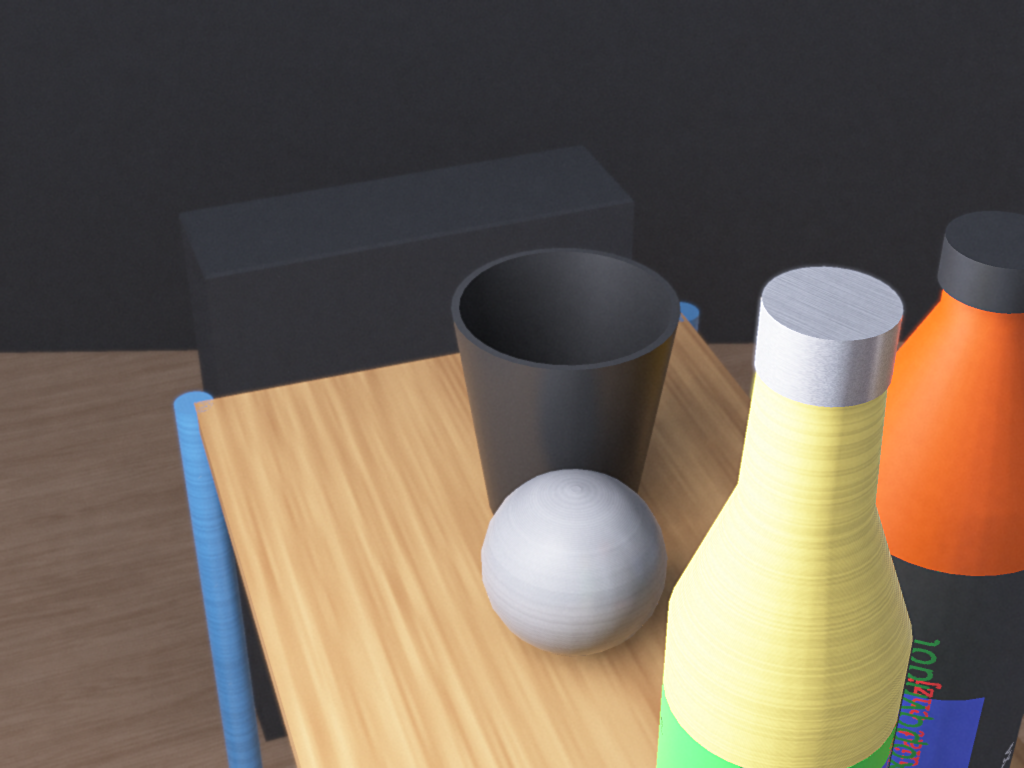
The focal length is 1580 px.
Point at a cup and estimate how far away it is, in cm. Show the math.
Pixel: (563, 329)
Edge pixels: (467, 389), (669, 359)
Apparent size = sqrt((669 - 467)^2 + (389 - 359)^2) = 204 px
Physical size ≈ 7.7 cm
Depth = focal length * physical size / apparent size = 1580 * 7.7 / 204 = 59.6 cm
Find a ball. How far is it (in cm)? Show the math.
Pixel: (574, 562)
Edge pixels: (574, 469), (574, 655)
Apparent size = 655 - 469 = 186 px
Physical size ≈ 6.5 cm
Depth = focal length * physical size / apparent size = 1580 * 6.5 / 186 = 55.2 cm
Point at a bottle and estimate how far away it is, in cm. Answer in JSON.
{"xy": [797, 553], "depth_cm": 35.9}
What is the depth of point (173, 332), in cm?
337.9
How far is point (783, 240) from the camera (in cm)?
328.0
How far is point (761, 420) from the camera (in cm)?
35.1
